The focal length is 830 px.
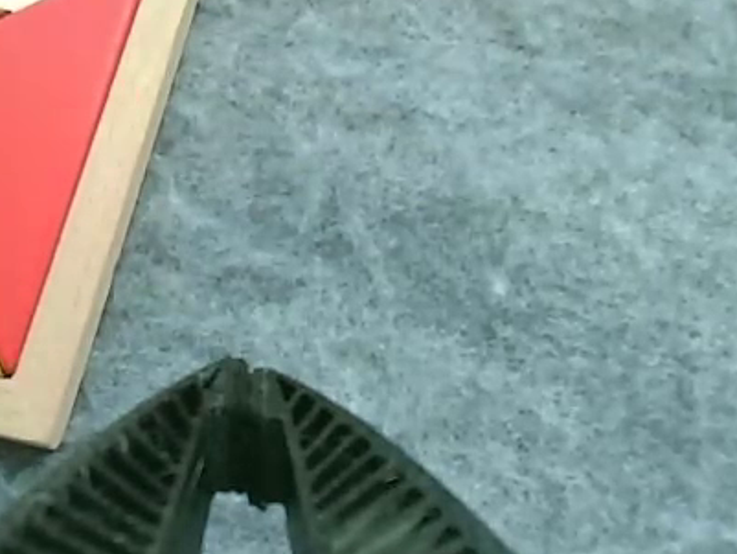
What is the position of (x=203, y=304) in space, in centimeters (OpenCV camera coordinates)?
(-3.2, 0.5, 16.1)

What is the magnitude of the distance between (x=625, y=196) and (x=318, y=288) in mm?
67

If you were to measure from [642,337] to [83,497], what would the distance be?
11.2 centimetres

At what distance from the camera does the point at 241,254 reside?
0.538 feet

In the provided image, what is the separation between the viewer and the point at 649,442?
0.529ft

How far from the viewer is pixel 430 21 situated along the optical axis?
0.185m

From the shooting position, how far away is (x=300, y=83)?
17.7 centimetres

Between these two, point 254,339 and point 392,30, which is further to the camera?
point 392,30

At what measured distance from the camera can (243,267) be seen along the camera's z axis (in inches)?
6.43

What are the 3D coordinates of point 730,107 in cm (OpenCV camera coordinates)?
(7.8, -3.7, 18.6)

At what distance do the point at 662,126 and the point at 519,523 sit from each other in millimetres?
89

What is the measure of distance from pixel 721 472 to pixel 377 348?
66 mm

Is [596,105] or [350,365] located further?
[596,105]

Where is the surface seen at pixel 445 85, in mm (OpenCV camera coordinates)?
(17, -42, 180)

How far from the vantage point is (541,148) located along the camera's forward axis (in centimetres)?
17.7

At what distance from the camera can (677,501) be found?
0.520ft

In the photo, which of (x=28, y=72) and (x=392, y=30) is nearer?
(x=28, y=72)

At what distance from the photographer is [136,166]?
159 mm

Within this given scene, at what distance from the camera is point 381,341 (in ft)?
0.531

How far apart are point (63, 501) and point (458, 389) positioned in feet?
0.278

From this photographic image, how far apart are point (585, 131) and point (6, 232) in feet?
0.393
